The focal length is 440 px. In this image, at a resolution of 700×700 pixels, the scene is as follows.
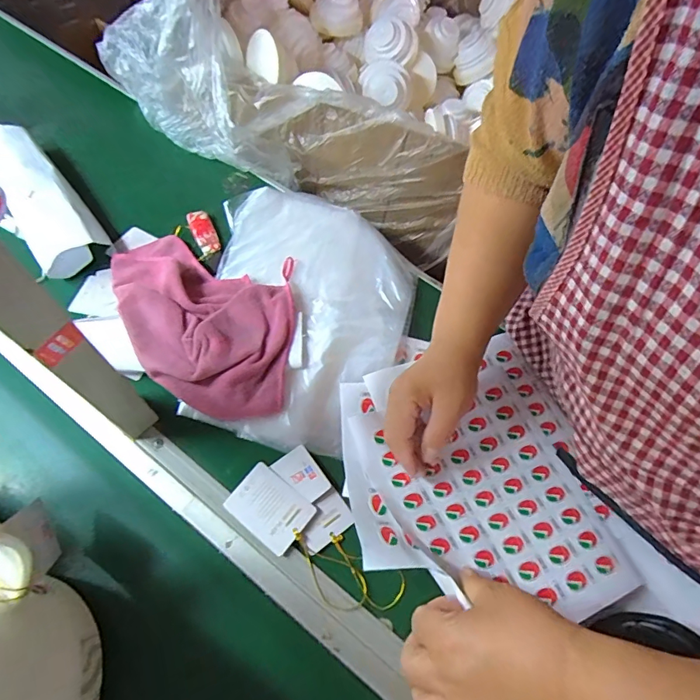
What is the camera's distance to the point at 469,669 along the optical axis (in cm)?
26.3

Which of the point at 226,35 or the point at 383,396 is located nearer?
the point at 383,396

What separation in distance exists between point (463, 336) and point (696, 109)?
9.23 inches

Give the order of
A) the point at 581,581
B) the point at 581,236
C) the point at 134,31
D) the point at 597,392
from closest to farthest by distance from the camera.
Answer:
the point at 581,236 → the point at 597,392 → the point at 581,581 → the point at 134,31

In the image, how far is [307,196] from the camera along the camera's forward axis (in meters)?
0.576

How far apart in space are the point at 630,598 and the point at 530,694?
0.184 meters

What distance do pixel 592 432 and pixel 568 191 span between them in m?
0.181

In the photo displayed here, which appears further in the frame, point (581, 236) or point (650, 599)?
point (650, 599)

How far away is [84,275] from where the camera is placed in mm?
497

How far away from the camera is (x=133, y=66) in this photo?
546mm

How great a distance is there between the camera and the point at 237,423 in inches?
16.46

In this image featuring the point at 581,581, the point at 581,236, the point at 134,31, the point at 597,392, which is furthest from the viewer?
the point at 134,31

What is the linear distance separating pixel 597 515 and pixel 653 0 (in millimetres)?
390

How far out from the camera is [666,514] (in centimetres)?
28.6

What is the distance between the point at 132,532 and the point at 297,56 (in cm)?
68.5

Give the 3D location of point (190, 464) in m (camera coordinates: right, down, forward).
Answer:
(-0.149, 0.107, 0.406)

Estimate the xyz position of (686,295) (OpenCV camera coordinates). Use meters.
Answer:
(0.155, -0.025, 0.200)

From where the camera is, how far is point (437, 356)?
390 millimetres

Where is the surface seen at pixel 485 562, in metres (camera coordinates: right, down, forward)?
(0.114, 0.180, 0.367)

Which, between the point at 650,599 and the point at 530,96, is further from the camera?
the point at 650,599

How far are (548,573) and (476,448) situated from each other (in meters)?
0.120

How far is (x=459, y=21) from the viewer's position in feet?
2.672

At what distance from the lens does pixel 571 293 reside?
256 millimetres
